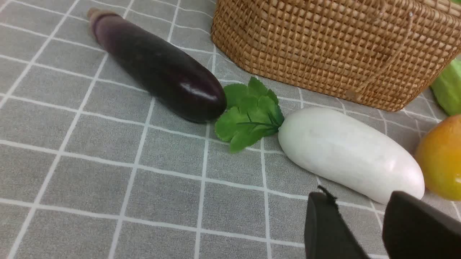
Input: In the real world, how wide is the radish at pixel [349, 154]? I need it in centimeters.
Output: Close to 5.1 cm.
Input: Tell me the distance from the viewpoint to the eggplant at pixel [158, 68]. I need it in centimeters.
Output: It's 25.0 cm away.
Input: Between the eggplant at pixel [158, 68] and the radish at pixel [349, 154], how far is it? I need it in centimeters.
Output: I'd say 15.8 cm.
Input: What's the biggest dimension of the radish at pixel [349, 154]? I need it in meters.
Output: Maybe 0.120 m.
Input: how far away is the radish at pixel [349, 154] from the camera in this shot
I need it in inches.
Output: Somewhere near 9.5 in.
